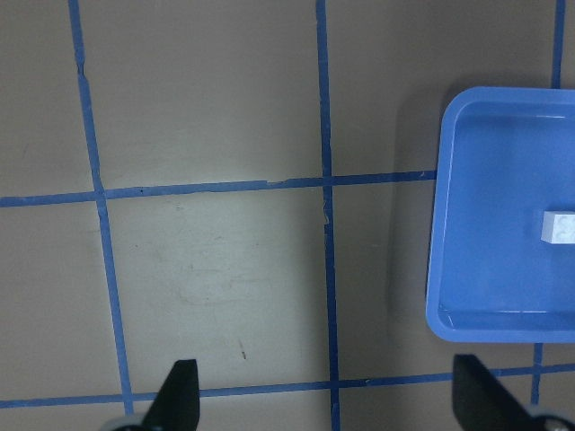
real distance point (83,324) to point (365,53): 0.42 m.
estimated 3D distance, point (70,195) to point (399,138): 0.35 m.
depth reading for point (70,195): 0.44 m.
